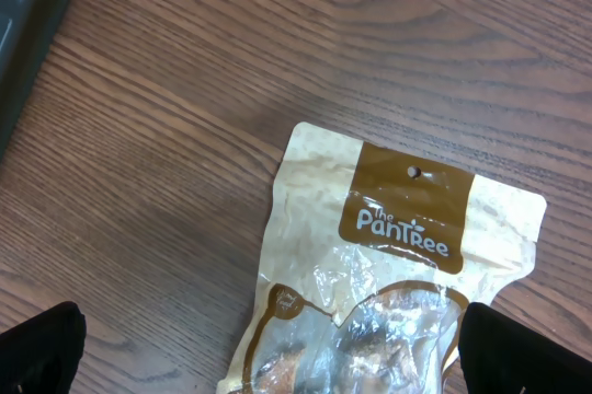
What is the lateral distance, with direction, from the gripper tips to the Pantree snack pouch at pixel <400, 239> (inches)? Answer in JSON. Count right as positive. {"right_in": 3.0}
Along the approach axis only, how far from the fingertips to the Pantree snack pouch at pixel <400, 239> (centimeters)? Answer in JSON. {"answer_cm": 9.7}
